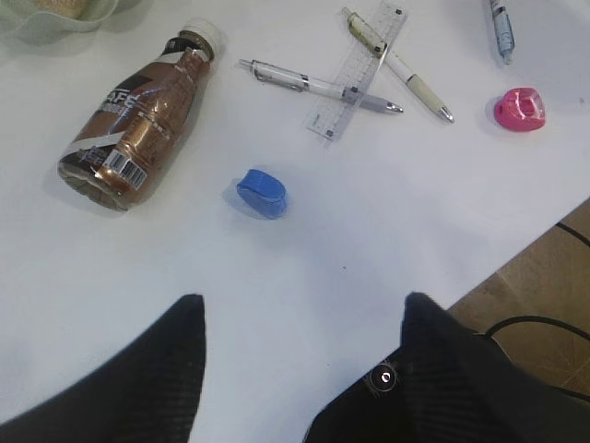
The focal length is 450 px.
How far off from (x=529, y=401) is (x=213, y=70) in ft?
1.229

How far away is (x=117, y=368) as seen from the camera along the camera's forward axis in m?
0.082

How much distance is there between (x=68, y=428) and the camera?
0.209 feet

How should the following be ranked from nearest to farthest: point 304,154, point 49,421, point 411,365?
point 49,421, point 411,365, point 304,154

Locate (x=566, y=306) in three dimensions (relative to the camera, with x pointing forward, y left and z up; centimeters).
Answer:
(114.2, -67.6, -25.0)

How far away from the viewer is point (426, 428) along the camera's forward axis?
0.335 feet

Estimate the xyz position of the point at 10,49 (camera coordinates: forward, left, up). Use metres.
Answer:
(0.383, 0.239, 0.132)

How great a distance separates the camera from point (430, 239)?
0.367 meters

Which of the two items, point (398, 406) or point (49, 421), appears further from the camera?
point (398, 406)

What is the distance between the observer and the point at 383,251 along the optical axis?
1.177 ft

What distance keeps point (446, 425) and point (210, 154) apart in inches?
12.17

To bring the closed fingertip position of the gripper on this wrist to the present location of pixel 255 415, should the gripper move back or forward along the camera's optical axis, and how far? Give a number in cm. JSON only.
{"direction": "forward", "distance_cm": 18.9}

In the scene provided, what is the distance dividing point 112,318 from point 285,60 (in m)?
0.257

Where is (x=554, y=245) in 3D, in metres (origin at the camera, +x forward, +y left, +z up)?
(1.197, -0.677, -0.103)

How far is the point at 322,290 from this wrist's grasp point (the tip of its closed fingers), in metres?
0.225

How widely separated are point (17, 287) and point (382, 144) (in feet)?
0.983

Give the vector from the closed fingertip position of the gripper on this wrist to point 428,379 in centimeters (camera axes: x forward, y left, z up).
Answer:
(-2.1, -2.7, -0.6)

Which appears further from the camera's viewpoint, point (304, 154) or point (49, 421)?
point (304, 154)

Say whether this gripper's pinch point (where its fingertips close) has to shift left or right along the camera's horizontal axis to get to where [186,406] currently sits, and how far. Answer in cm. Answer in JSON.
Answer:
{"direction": "left", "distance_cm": 2.7}

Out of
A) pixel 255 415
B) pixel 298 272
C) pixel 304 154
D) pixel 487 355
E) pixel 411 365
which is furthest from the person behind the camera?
pixel 304 154

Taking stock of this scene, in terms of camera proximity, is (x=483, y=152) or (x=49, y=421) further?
(x=483, y=152)

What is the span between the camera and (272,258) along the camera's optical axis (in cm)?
34.7

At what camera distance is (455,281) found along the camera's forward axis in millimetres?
357

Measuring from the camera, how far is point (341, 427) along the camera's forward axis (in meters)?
0.315

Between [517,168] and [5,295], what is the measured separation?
414mm

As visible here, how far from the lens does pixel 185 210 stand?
13.86 inches

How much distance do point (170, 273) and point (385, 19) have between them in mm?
303
